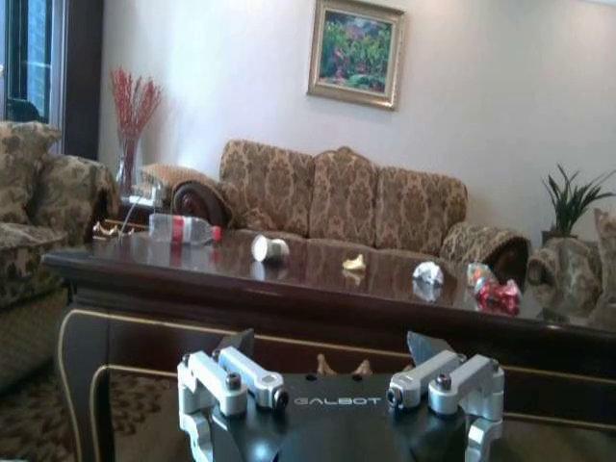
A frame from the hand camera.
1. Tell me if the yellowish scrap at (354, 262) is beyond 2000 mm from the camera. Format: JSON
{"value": false}
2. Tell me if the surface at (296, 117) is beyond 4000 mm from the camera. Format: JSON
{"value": false}
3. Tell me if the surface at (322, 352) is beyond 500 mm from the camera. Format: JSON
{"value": true}
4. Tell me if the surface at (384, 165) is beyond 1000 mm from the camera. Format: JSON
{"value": true}
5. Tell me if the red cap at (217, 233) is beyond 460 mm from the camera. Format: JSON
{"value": true}
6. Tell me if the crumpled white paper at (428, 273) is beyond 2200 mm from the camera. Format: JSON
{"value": false}
